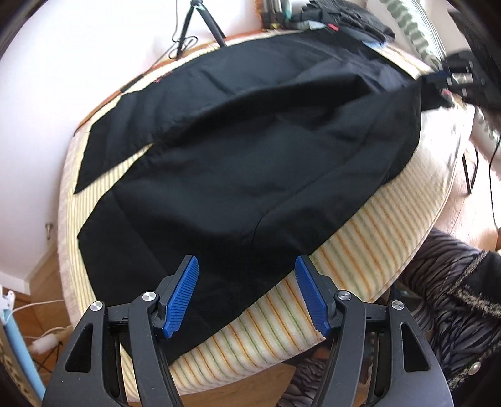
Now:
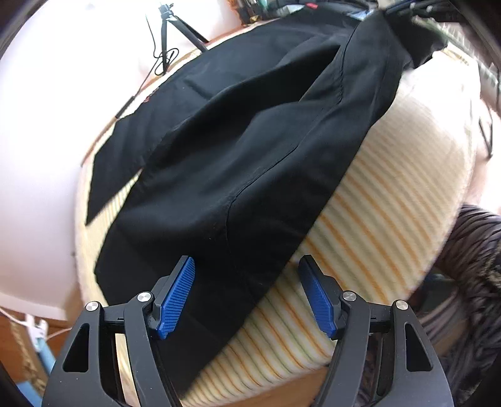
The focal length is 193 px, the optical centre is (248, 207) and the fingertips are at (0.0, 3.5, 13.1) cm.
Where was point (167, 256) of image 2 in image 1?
[171, 243]
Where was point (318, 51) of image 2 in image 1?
[336, 77]
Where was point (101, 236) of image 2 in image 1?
[92, 206]
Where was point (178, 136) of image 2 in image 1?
[196, 122]
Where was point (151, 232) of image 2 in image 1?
[156, 215]
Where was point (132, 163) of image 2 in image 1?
[138, 139]
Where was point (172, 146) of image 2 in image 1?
[188, 130]
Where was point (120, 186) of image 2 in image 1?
[121, 159]
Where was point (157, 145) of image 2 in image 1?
[170, 126]
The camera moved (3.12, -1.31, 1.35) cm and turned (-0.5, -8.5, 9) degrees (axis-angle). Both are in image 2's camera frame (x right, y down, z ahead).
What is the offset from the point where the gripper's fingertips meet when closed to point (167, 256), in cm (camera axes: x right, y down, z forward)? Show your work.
Same point in image 1: (171, 243)
Lens distortion: small
Without the rotation = (171, 243) rotated by (0.5, 8.5, -9) degrees = (209, 249)
Disparity in x = 209 - 167 = 42 px
Pixels from centre = 209 - 248 = -39 px
Depth = (focal length · move right - pixels from centre · move ahead) / disparity = (193 · 3.12 - (-39) · 1.35) / 42 = (602.16 - (-52.65)) / 42 = 654.81 / 42 = 15.6 cm
Right of the camera ≈ -7.1 cm
Down from the camera ≈ 4.4 cm
From the fingertips = (right, down, depth) - fingertips = (-7.1, 4.4, 15.6) - (0.0, 3.5, 13.1) = (-7.1, 0.9, 2.5) cm
Is that point where the fingertips would close? no
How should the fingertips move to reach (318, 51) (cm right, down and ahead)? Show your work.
Same point in image 1: (336, 77)
Lens distortion: large, but it has little effect on this depth
Without the rotation = (336, 77) rotated by (0.5, 8.5, -9) degrees = (350, 49)
Disparity in x = 350 - 318 = 32 px
Pixels from centre = 350 - 248 = 102 px
Depth = (focal length · move right - pixels from centre · move ahead) / disparity = (193 · 3.12 - 102 · 1.35) / 32 = (602.16 - 137.7) / 32 = 464.46 / 32 = 14.5 cm
Right of the camera ≈ 7.6 cm
Down from the camera ≈ -16.7 cm
From the fingertips = (right, down, depth) - fingertips = (7.6, -16.7, 14.5) - (0.0, 3.5, 13.1) = (7.6, -20.2, 1.4) cm
Is that point where the fingertips would close? no
